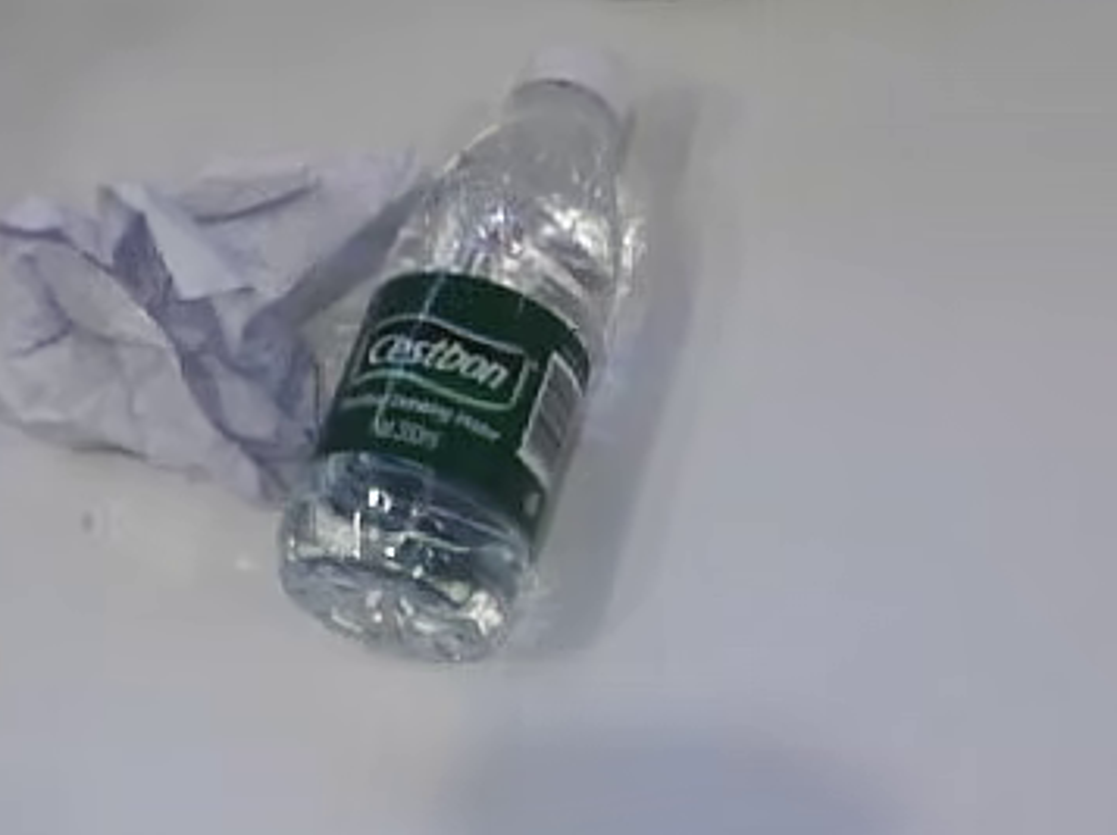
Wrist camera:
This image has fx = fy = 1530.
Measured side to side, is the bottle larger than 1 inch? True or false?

True

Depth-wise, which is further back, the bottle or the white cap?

The white cap

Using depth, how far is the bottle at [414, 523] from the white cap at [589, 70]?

5.9 inches

